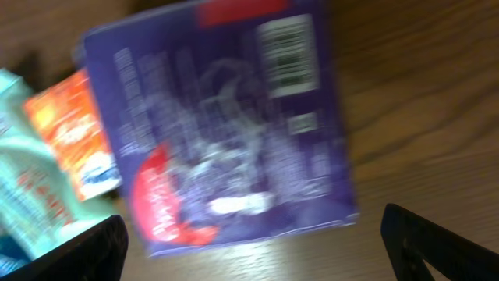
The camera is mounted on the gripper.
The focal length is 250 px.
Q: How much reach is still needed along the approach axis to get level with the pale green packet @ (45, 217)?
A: 56 mm
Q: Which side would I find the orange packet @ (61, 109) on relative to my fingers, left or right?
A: left
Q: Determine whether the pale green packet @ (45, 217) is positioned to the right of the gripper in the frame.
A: nope
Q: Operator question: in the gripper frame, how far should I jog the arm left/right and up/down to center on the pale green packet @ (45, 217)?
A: 133 mm to the left; 44 mm down
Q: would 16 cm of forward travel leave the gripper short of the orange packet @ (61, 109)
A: nope
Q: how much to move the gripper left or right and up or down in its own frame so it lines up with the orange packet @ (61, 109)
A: 112 mm to the left; 25 mm up
